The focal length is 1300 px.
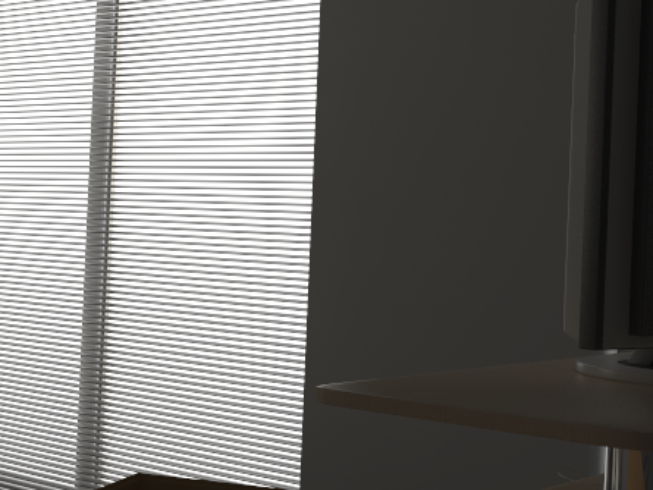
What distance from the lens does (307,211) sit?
3.48 m

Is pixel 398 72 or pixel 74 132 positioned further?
pixel 74 132

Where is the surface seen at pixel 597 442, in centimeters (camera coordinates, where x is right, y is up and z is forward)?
(22, -16, 106)

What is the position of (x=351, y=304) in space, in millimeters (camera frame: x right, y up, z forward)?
(62, -150, 3305)

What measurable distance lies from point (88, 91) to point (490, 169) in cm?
163

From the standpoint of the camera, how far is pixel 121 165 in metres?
4.08

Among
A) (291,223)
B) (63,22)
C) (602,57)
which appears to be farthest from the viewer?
(63,22)

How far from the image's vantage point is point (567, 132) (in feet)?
9.69

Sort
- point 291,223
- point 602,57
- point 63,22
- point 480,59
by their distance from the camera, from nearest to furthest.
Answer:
point 602,57 < point 480,59 < point 291,223 < point 63,22

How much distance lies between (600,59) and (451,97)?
6.17 feet

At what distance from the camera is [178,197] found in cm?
393

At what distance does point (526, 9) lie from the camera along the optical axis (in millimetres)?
3019

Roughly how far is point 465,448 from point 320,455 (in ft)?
1.42

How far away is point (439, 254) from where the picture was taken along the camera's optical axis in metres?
3.15

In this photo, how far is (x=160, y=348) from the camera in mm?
3963

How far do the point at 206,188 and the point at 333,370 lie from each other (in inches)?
27.5

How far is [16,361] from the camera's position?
420 cm

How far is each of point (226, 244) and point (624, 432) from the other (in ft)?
8.73

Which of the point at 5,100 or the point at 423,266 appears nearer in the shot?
the point at 423,266

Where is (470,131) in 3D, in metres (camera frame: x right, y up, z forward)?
(0.34, 0.27, 3.10)

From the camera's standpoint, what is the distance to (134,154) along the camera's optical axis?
12.7 feet

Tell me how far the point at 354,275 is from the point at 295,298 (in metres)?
0.39

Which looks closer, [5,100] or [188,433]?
[188,433]
